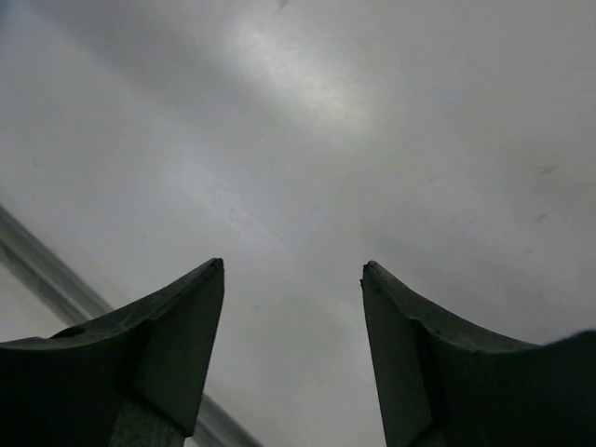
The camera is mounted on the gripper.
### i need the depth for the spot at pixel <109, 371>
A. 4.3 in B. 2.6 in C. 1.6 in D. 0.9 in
B

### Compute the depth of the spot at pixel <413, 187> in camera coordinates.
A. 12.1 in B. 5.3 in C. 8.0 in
A

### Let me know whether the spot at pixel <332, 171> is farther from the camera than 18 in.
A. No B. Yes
A

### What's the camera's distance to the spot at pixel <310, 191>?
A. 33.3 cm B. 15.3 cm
A

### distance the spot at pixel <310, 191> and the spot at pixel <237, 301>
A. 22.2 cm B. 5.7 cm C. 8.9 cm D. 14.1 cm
D

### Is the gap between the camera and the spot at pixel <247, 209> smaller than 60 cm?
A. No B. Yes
B

